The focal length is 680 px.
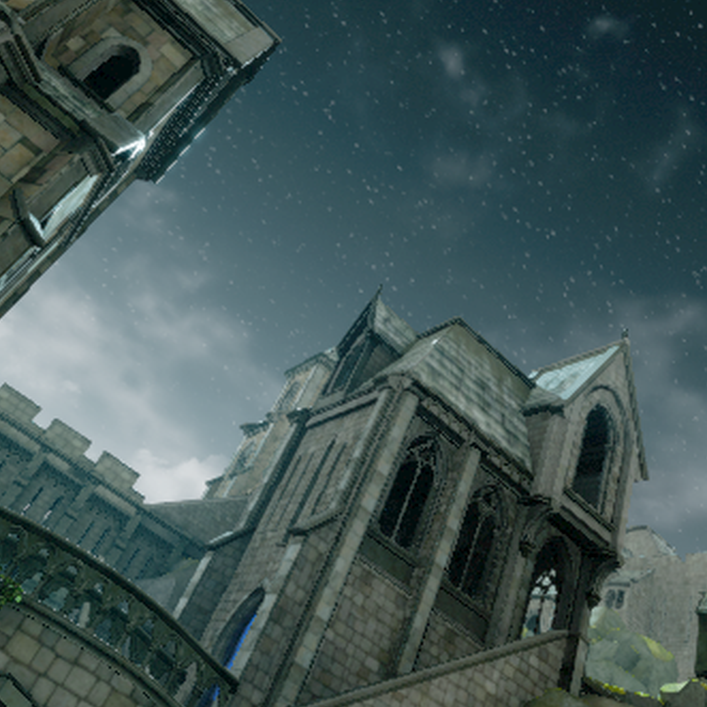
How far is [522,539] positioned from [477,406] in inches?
200

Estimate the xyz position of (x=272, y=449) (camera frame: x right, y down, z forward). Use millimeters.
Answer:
(-5427, 6280, 46798)

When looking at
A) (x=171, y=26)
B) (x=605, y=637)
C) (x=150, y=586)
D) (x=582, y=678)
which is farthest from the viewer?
(x=605, y=637)

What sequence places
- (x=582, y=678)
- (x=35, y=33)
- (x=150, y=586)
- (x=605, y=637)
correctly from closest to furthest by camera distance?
(x=35, y=33) < (x=582, y=678) < (x=150, y=586) < (x=605, y=637)

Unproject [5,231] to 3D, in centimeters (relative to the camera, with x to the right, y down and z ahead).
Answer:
(-584, -208, 1143)

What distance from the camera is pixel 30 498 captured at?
3401 centimetres

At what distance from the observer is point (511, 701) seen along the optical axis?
20.3 meters

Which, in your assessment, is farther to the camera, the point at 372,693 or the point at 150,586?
the point at 150,586

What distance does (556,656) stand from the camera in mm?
21751

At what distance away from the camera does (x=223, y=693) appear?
15.6 m

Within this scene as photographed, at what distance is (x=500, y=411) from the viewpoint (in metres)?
28.3

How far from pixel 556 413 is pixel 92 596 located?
1822 cm

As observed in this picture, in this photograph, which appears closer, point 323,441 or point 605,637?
point 323,441

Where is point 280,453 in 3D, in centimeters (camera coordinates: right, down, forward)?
(-298, 404, 2878)

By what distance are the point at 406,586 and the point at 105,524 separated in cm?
1932

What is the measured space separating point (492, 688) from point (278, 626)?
20.6 ft

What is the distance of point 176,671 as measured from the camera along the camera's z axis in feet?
49.6

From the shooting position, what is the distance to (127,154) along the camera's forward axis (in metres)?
15.4

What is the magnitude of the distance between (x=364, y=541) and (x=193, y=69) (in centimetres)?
1483

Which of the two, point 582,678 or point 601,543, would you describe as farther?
point 601,543

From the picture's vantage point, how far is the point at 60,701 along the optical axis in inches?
539

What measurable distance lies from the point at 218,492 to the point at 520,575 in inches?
1079

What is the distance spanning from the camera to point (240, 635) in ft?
79.0
